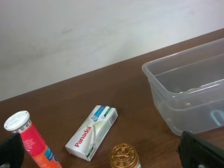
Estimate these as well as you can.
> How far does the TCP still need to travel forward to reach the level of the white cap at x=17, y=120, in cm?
8.9 cm
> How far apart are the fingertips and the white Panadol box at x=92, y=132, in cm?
21.8 cm
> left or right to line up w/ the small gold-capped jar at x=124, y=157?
right
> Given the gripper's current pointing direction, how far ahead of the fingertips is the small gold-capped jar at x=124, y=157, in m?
0.077 m
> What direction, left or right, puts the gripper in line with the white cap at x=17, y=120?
left
